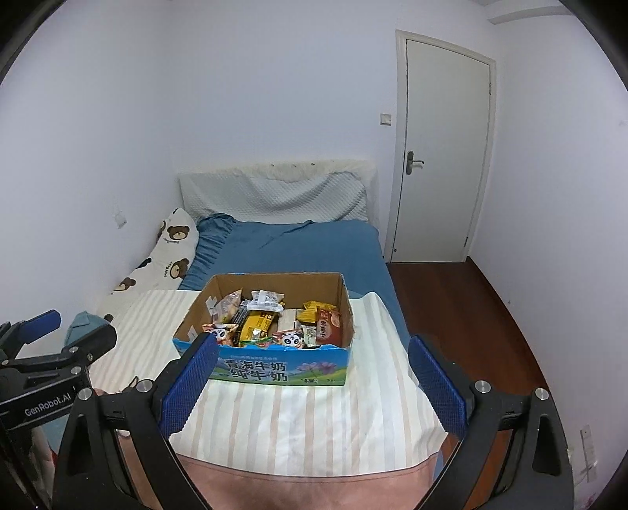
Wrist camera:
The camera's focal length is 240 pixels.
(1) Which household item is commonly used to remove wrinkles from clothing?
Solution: A clothes iron.
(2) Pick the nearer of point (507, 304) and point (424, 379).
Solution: Point (424, 379).
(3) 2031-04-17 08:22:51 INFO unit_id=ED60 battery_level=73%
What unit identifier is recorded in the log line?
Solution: ED60
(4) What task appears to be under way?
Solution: The gripper appears to be approaching the open box of packaged items on the bed, perhaps to pick something up.
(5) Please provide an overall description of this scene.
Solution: The photo shows a small bedroom with white walls and a dark reddish-brown floor. A bed with a blue cover, a striped cloth and a pillow decorated with bears holds an open cardboard box of packaged items. Parts of a black gripper with blue pads are visible in the foreground.
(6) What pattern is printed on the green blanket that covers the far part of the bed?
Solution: The blanket is plain blue, not green.
